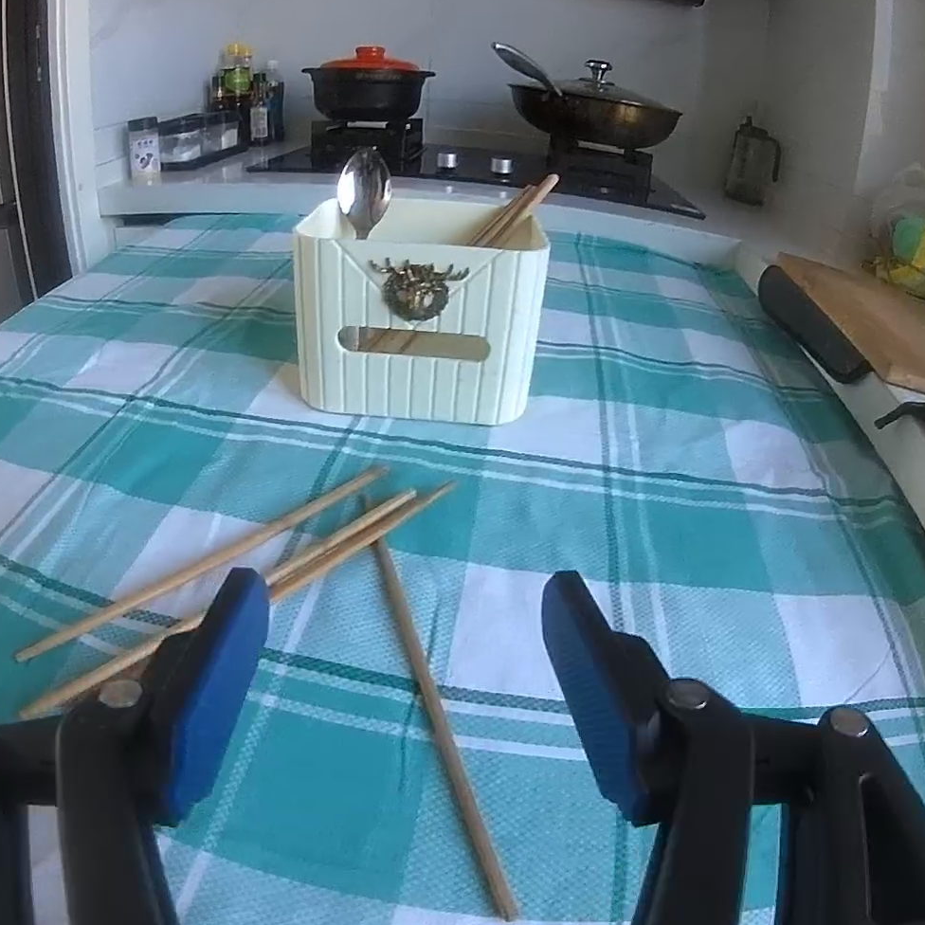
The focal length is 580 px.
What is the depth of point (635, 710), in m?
0.072
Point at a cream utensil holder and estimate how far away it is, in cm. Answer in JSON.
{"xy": [422, 347], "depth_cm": 36.9}
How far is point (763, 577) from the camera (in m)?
0.276
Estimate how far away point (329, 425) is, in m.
0.391
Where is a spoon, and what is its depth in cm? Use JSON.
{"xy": [365, 186], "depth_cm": 41.8}
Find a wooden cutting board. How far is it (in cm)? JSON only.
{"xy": [896, 328], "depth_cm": 42.1}
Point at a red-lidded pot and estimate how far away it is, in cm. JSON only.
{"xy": [370, 81], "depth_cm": 90.1}
